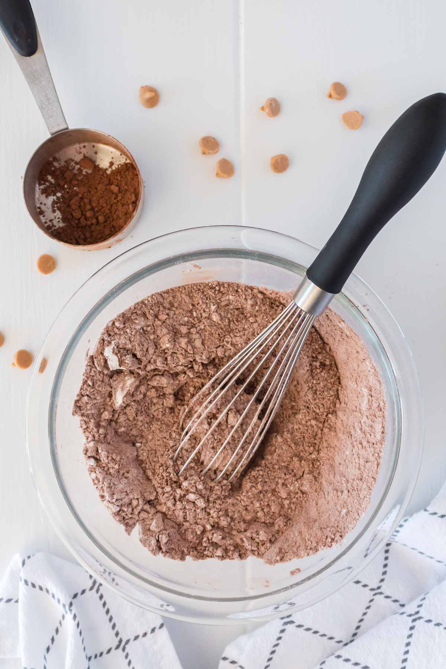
Q1. If I drew a straight line from the metal ferrule on whisk @ (312, 297) to the cocoa powder in measuring cup @ (87, 199), how long would it be?
1: 159 millimetres
2: 288 millimetres
A1. 1

Q2. The glass mixing bowl @ (83, 499) is how far from the camera?
1: 912 millimetres
2: 205 millimetres
3: 1927 millimetres
4: 432 millimetres
A2. 4

Q3. Guess how far the stainless steel whisk wire @ (234, 374) is from the lens.
1: 679 millimetres
2: 1624 millimetres
3: 439 millimetres
4: 1050 millimetres
A3. 3

Q4. please estimate depth for the cocoa powder in measuring cup @ (87, 199)
1: 456 millimetres
2: 291 millimetres
A4. 1

Q5. What is the distance between the point at (433, 211) and the stainless steel whisk wire @ (234, 374), measured point to point?
1: 80 millimetres
2: 161 millimetres
A5. 2

Q6. The point at (433, 211): more than 700 millimetres from the lens or not?
1: Yes
2: No
A6. 2

